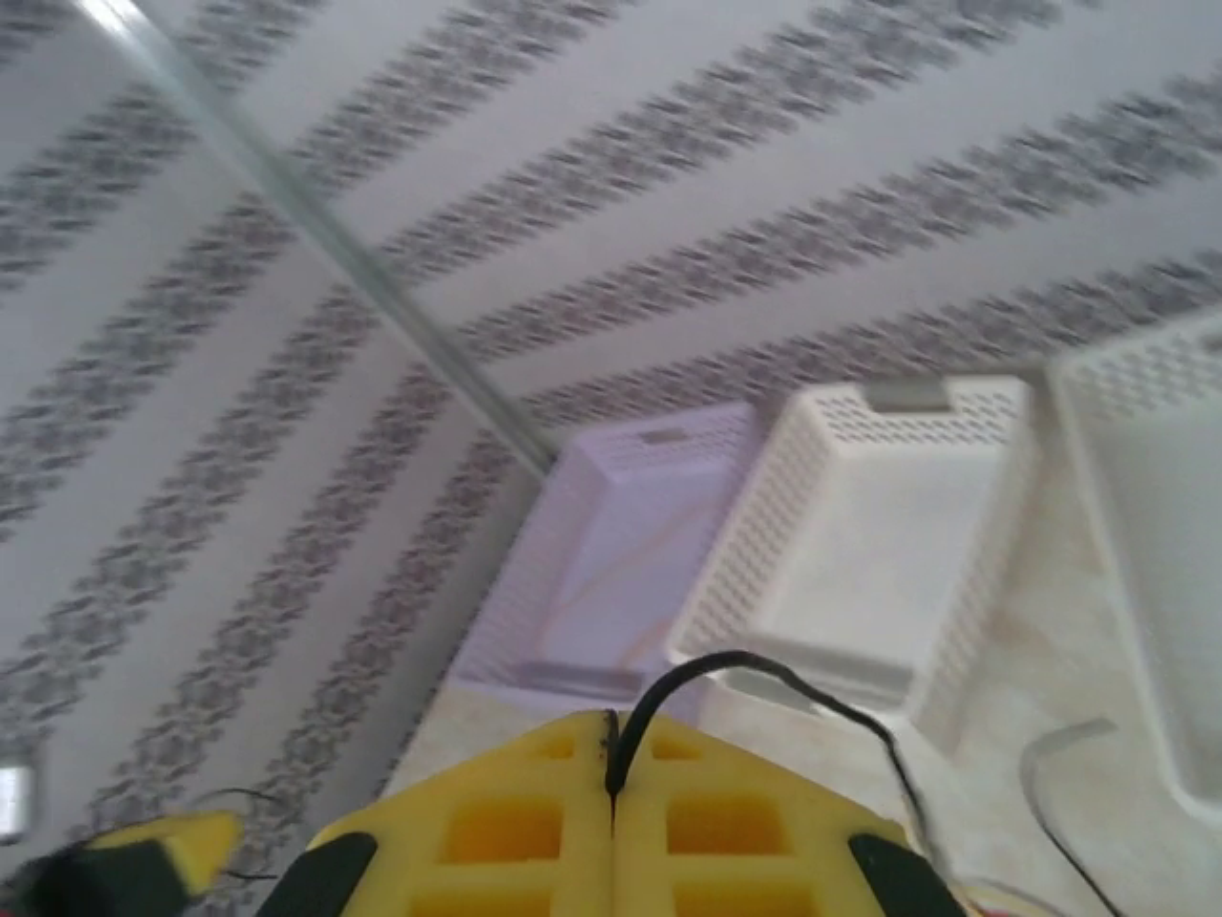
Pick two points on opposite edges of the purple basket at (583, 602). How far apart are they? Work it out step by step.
Physical span ≈ 33.8 cm
Edges: (540, 705), (687, 411)
Span in pixels = √((687 − 540)² + (705 − 411)²) = 329 px
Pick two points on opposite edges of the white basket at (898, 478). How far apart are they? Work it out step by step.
Physical span ≈ 21.5 cm
Edges: (745, 486), (1000, 571)
Span in pixels = √((1000 − 745)² + (571 − 486)²) = 269 px
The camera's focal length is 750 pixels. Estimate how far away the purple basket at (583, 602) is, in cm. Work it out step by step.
Depth = focal length × physical span / span in pixels = 750 × 33.8 / 329 = 77.1 cm
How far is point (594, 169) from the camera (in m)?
0.678
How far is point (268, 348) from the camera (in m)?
0.829
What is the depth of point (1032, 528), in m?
0.578
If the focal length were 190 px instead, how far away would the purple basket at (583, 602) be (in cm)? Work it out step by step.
Depth = focal length × physical span / span in pixels = 190 × 33.8 / 329 = 19.5 cm
